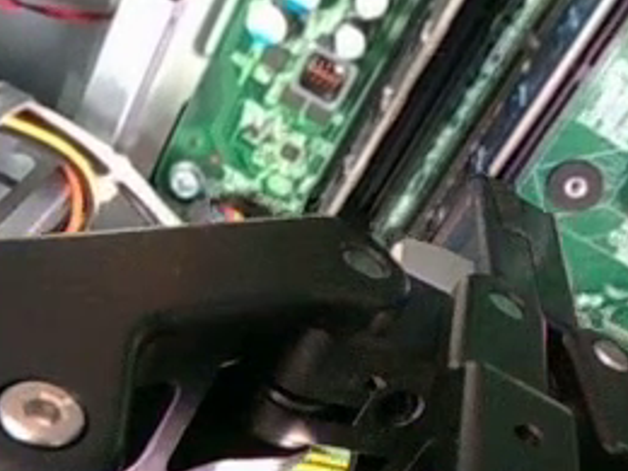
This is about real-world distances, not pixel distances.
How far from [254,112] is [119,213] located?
0.049 metres

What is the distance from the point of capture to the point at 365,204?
208 mm

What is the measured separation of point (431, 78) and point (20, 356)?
0.126m

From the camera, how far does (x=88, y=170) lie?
7.89 inches

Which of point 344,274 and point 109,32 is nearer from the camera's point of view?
point 344,274

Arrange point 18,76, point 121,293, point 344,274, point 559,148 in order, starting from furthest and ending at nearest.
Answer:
point 18,76
point 559,148
point 344,274
point 121,293

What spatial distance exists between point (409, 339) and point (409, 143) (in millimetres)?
86

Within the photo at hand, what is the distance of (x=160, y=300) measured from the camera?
0.096 metres

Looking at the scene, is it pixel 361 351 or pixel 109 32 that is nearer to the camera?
pixel 361 351

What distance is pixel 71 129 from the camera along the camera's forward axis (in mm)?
205

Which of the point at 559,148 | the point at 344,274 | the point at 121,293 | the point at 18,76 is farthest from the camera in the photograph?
the point at 18,76

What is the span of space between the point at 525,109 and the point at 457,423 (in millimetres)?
111

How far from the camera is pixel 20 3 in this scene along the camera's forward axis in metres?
0.218

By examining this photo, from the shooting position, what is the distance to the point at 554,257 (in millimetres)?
151

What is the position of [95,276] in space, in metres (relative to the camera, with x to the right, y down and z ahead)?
(-0.021, 0.004, 0.095)

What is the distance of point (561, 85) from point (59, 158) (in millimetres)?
101

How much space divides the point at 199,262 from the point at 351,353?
0.072 ft

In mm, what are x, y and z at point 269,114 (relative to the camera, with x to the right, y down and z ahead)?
(-9, -26, 209)

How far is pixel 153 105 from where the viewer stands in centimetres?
22.1

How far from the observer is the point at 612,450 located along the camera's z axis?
0.104 m

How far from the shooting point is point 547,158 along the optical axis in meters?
0.202

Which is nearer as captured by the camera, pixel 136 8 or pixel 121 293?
pixel 121 293

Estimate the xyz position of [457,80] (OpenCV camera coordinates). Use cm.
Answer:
(2.9, -3.1, 19.1)
